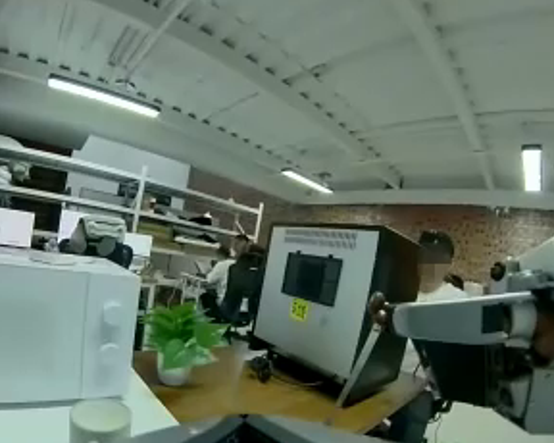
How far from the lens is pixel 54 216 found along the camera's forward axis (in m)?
3.57

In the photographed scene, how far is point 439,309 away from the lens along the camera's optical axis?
0.19 meters

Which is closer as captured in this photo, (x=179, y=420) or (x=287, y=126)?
(x=179, y=420)

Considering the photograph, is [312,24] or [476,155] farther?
[476,155]

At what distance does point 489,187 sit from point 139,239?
4.72 m

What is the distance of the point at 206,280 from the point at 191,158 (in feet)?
7.17

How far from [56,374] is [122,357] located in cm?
12.3

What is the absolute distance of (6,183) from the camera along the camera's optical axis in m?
2.33

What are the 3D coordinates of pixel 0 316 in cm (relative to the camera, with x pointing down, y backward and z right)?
(12.9, -31.1, -42.2)

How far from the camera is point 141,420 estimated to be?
39.9cm

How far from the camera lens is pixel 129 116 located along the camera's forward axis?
372.5cm

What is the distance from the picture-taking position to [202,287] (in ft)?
10.46

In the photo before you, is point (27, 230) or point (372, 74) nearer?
point (27, 230)

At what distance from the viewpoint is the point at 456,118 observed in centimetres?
301.8

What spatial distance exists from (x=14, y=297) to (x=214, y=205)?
3992mm

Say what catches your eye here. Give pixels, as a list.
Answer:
- spoon (366, 355)

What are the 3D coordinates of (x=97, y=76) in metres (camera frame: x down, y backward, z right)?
(-1.811, -2.969, -2.026)

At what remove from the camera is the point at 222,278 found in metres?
3.06
